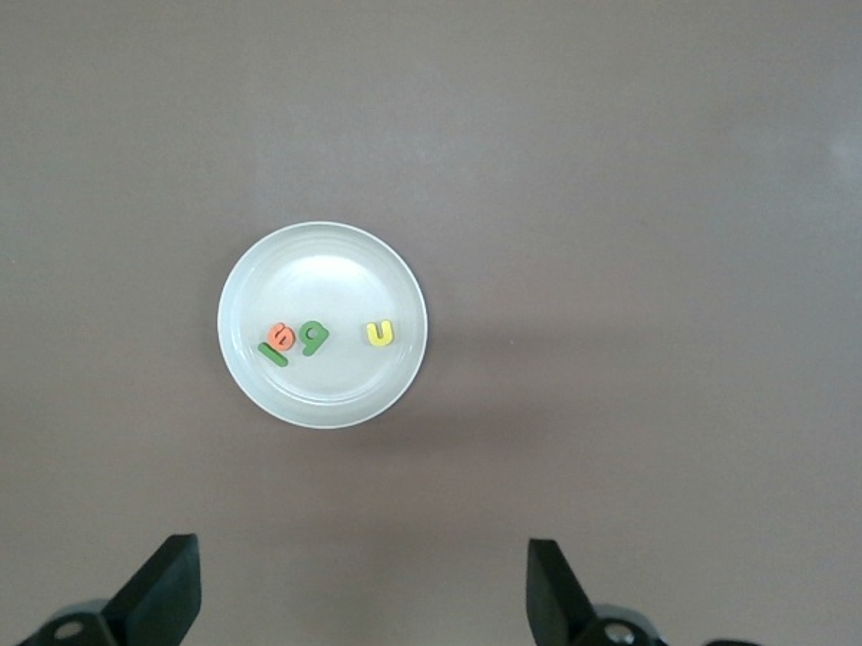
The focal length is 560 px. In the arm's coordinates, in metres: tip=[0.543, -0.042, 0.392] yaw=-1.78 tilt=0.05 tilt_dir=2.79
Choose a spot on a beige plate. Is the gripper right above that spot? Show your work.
Beige plate: pixel (323, 403)
Where the gripper would land: (392, 342)
Offset right in the image ≈ -0.070 m
Offset up in the image ≈ -0.059 m
Image right, in the arm's axes = (cos(yaw), sin(yaw)) = (cos(-1.78), sin(-1.78)) = (-0.208, -0.978)
Image up, in the arm's axes = (-sin(yaw), cos(yaw)) = (0.978, -0.208)
Move = offset right * image right + offset up * image up = -0.070 * (-0.208, -0.978) + (-0.059) * (0.978, -0.208) = (-0.043, 0.081) m
Target = tip + move = (0.543, -0.042) + (-0.043, 0.081) = (0.500, 0.039) m
Distance to move = sqrt((-0.043)^2 + 0.081^2) = 0.092 m
Lined up (within 0.02 m)? 0.092 >= 0.02, so no
